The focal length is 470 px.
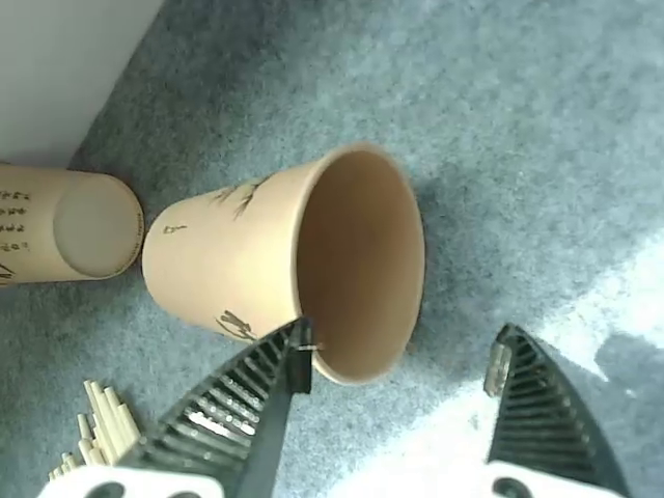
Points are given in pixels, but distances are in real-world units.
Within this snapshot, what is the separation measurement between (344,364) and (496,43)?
4.86 inches

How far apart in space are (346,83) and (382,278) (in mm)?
83

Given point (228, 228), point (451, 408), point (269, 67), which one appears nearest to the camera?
point (228, 228)

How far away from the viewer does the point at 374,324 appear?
174 mm

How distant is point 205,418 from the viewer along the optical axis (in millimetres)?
91

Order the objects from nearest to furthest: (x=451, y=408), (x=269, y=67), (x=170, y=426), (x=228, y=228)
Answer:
(x=170, y=426) < (x=228, y=228) < (x=451, y=408) < (x=269, y=67)

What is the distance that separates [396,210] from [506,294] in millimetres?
48

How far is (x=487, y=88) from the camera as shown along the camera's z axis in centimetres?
16.7

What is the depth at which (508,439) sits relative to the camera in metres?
0.09

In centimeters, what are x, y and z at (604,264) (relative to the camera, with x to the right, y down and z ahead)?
(8.3, 0.5, 14.9)

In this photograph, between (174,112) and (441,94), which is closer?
(441,94)

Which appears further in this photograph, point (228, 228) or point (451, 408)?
point (451, 408)

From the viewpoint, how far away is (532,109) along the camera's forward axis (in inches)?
6.29

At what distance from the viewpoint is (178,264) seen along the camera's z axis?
6.39 inches

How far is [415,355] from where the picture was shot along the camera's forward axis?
0.594 feet

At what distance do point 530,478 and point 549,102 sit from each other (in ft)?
0.41

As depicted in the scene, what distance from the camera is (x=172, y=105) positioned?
0.24 meters

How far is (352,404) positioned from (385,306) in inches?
1.89

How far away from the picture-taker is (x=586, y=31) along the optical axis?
151 mm

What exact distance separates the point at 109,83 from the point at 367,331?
21.5 centimetres

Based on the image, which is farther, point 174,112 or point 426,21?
point 174,112

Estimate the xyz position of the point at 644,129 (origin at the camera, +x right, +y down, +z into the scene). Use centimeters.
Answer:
(9.2, -3.7, 14.3)

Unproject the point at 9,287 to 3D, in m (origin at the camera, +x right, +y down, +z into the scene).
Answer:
(-0.237, 0.027, 0.332)
